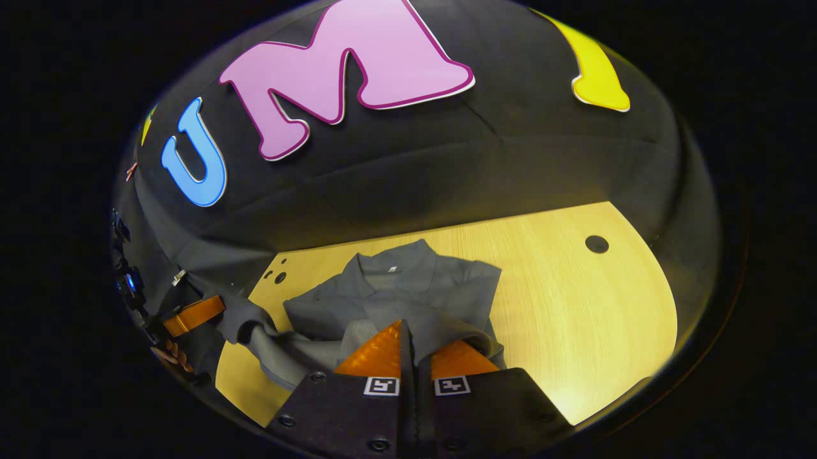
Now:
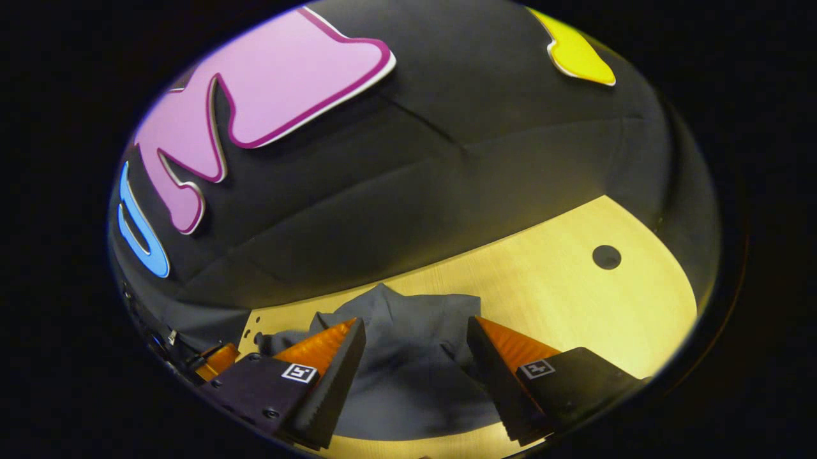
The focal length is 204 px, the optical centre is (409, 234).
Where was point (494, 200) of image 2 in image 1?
[516, 180]
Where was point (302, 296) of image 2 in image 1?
[336, 240]
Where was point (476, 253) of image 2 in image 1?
[495, 224]
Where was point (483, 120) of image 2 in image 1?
[517, 125]
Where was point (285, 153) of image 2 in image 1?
[392, 118]
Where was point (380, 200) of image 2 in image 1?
[442, 162]
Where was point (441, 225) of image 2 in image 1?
[476, 190]
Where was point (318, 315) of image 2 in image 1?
[357, 257]
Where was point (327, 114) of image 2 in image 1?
[428, 102]
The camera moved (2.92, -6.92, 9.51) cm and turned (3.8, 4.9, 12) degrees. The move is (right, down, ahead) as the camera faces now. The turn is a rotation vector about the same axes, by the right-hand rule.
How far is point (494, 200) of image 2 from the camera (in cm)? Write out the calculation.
In image 1: (516, 180)
Lens distortion: too large to triangulate
Depth by eye ≈ 22.5 cm
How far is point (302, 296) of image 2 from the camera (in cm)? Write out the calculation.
In image 1: (336, 240)
Lens distortion: too large to triangulate
Depth by eye ≈ 39.8 cm
